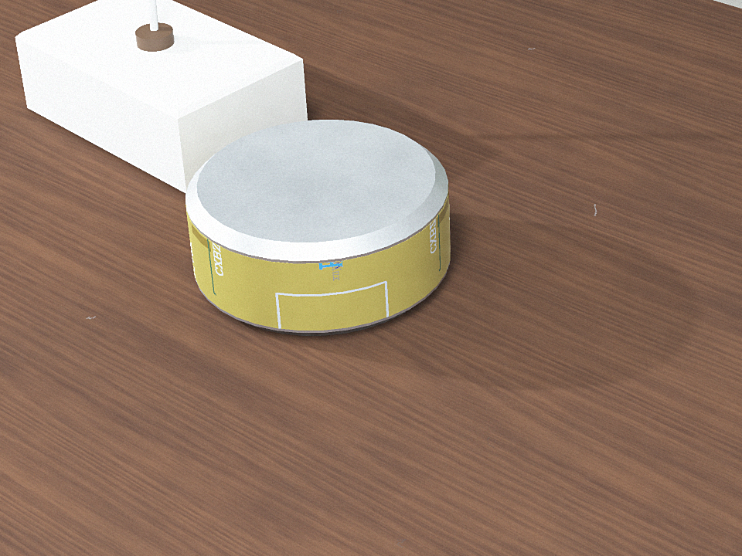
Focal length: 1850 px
**Verify: the surface at (137, 67) has smaller depth from the camera than the surface at (440, 458).
(A) No
(B) Yes**
A

**For the surface at (400, 144) and the surface at (11, 503), which is farther from the camera?
(A) the surface at (11, 503)
(B) the surface at (400, 144)**
B

**Would the surface at (128, 35) be farther from the viewpoint than the surface at (294, 247)?
(A) Yes
(B) No**
A

**Next, the distance between the can at (319, 227) and the surface at (400, 144).
(A) 0.101 meters
(B) 0.330 meters
(C) 0.182 meters
(D) 0.056 meters**
D

